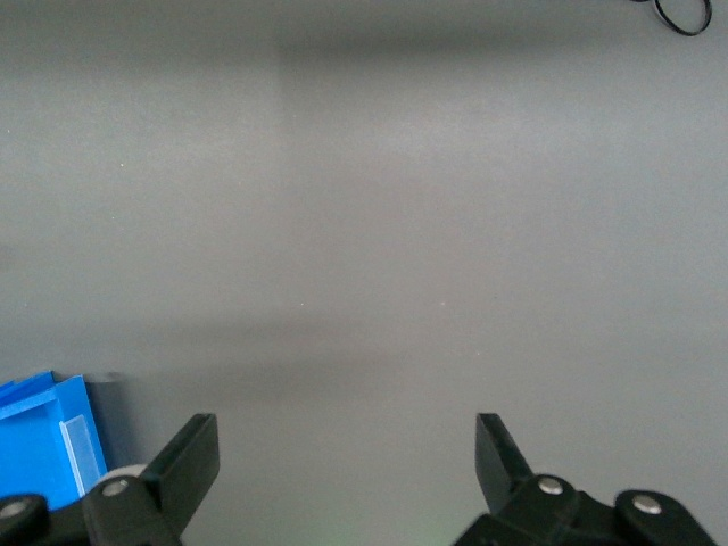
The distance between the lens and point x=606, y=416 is 24.4 inches.
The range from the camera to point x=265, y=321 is 23.8 inches.
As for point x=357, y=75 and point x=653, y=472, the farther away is point x=653, y=472.
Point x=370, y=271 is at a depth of 23.2 inches.
